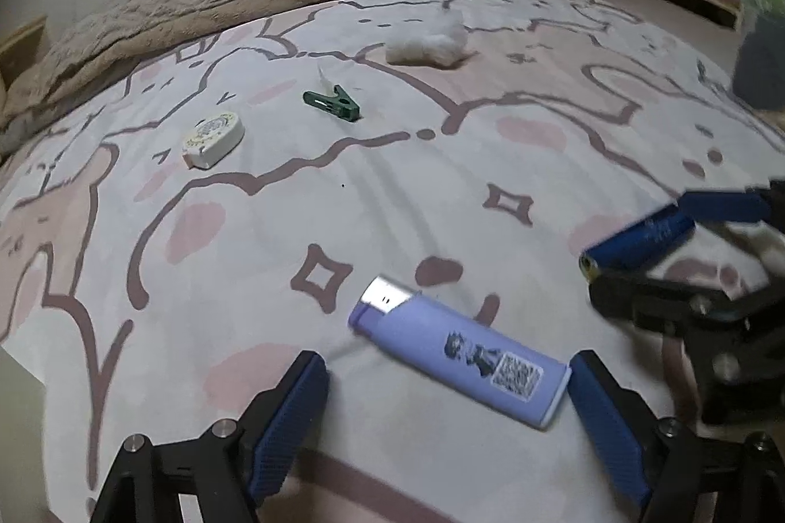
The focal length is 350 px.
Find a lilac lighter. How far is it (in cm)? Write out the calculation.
Position in the image: (487, 365)
Endpoints: (443, 382), (473, 321)
Apparent size = sqrt((473 - 443)^2 + (382 - 321)^2) = 68 px
Real size ≈ 2.3 cm
Depth = focal length * real size / apparent size = 350 * 2.3 / 68 = 11.8 cm
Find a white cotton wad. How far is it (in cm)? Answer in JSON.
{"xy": [436, 39], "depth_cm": 27.9}
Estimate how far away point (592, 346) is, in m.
0.124
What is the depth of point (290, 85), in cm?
26.6
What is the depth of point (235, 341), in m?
0.125
